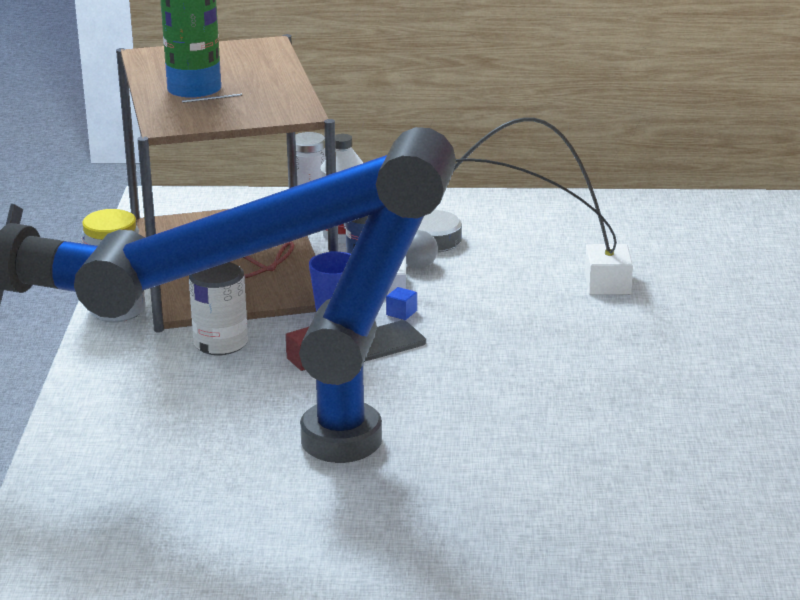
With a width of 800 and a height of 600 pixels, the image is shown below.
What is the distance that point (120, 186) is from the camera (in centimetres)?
456.6

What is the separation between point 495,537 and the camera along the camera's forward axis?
201.1 cm

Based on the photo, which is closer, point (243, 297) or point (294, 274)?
point (243, 297)

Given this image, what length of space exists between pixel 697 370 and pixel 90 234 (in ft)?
2.76

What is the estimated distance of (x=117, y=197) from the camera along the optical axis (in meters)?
4.51

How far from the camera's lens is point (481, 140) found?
2468 millimetres

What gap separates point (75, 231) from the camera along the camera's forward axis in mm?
4331

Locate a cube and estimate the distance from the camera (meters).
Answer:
(401,303), 2.458 meters

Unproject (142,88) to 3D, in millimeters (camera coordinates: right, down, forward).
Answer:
(-361, -297, 2478)

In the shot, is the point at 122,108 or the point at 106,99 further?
the point at 106,99

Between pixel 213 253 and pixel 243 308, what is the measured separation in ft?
1.11

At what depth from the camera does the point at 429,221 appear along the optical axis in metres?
2.67

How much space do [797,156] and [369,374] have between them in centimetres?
106.5

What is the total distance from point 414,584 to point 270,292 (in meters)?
0.70

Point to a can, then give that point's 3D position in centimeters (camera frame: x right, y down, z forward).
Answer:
(219, 309), at (-24.0, 1.3, 235.0)

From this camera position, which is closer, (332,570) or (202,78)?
(332,570)

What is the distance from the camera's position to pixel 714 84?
2982mm

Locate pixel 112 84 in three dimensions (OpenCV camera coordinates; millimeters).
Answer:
(-747, -560, 4587)

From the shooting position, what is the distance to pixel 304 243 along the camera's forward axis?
2.66 m
